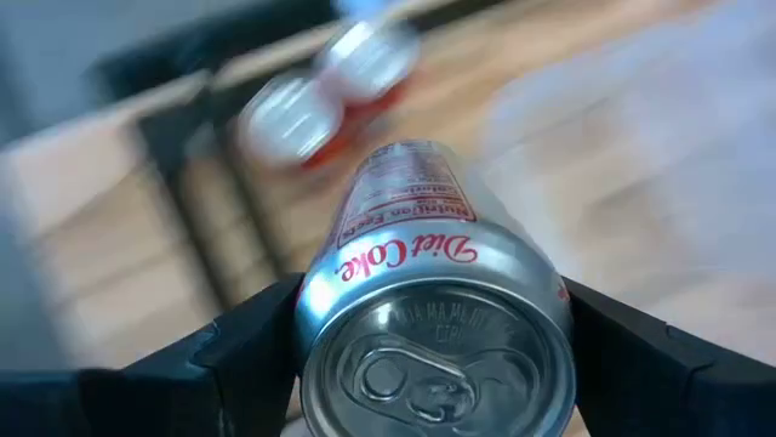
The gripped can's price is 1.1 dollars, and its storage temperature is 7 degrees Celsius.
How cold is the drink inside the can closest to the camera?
Can't tell from the photo
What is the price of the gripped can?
1.1 dollars
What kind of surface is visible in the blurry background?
A light wood-look surface
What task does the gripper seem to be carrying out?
It seems to be holding and moving a drink can.
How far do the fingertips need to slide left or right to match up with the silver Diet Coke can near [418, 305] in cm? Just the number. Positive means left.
0.5
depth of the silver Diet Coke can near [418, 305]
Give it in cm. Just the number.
7.5
